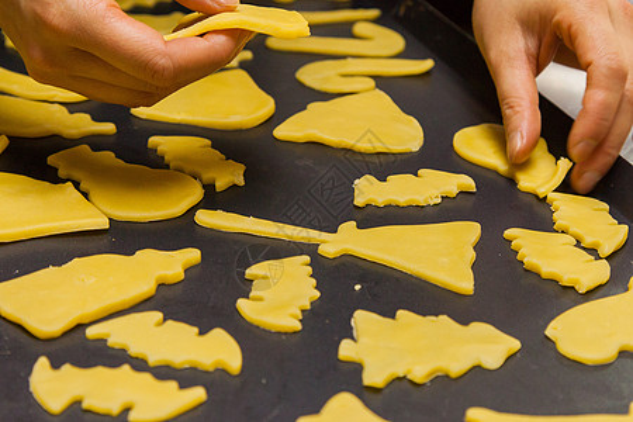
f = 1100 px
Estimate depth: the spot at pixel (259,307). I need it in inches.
17.2 in
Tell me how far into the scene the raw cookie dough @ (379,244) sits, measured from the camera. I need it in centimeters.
47.5 cm
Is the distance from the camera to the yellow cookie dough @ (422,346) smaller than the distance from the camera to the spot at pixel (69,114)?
yes
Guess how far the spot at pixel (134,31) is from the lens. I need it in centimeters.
44.8 cm
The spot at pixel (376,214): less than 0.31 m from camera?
no
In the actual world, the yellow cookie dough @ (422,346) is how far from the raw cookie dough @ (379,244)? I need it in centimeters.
6.8 cm
